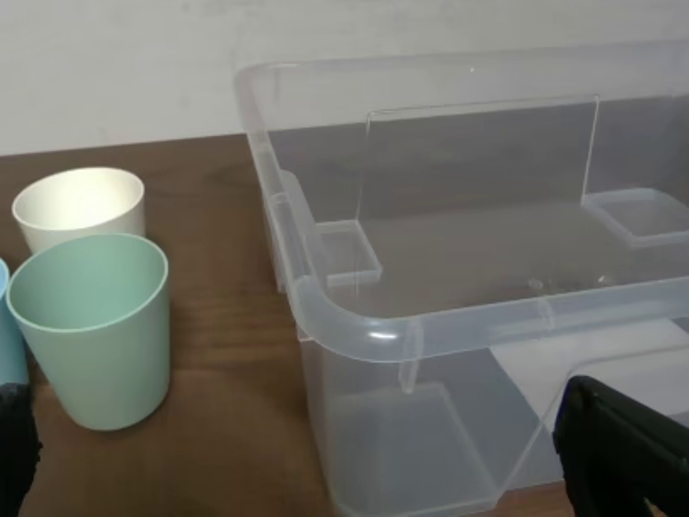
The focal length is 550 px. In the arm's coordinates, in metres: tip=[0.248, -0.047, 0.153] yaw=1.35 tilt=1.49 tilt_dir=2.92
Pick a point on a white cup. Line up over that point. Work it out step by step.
White cup: pixel (83, 203)
Spot straight below the gripper: below the image
Gap right in the image ≈ -0.135 m
Gap up in the image ≈ 0.253 m
Image right, in the arm's axes = (cos(yaw), sin(yaw)) = (cos(1.35), sin(1.35)) = (0.219, 0.976)
Image up, in the arm's axes = (-sin(yaw), cos(yaw)) = (-0.976, 0.219)
Move = gap right × image right + gap up × image up = -0.135 × (0.219, 0.976) + 0.253 × (-0.976, 0.219) = (-0.276, -0.076) m
Goal = tip + move = (0.248, -0.047) + (-0.276, -0.076) = (-0.028, -0.123) m
Distance to move = √((-0.276)² + (-0.076)²) = 0.286 m
Lined up already (within 0.02 m)? 0.286 ≥ 0.02, so no
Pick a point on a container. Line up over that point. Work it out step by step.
Container: pixel (530, 239)
Spot straight below the gripper: below the image
Gap right in the image ≈ 0.193 m
Gap up in the image ≈ 0.292 m
Image right, in the arm's axes = (cos(yaw), sin(yaw)) = (cos(1.35), sin(1.35)) = (0.219, 0.976)
Image up, in the arm's axes = (-sin(yaw), cos(yaw)) = (-0.976, 0.219)
Move = gap right × image right + gap up × image up = 0.193 × (0.219, 0.976) + 0.292 × (-0.976, 0.219) = (-0.243, 0.252) m
Goal = tip + move = (0.248, -0.047) + (-0.243, 0.252) = (0.005, 0.205) m
Distance to move = √((-0.243)² + 0.252²) = 0.350 m
Lined up already (within 0.02 m)? 0.350 ≥ 0.02, so no
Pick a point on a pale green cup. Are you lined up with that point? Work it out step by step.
Pale green cup: pixel (86, 292)
Spot straight below the gripper: below the image
Gap right in the image ≈ -0.112 m
Gap up in the image ≈ 0.178 m
Image right, in the arm's axes = (cos(yaw), sin(yaw)) = (cos(1.35), sin(1.35)) = (0.219, 0.976)
Image up, in the arm's axes = (-sin(yaw), cos(yaw)) = (-0.976, 0.219)
Move = gap right × image right + gap up × image up = -0.112 × (0.219, 0.976) + 0.178 × (-0.976, 0.219) = (-0.198, -0.070) m
Goal = tip + move = (0.248, -0.047) + (-0.198, -0.070) = (0.050, -0.117) m
Distance to move = √((-0.198)² + (-0.070)²) = 0.210 m
Lined up (within 0.02 m)? 0.210 ≥ 0.02, so no
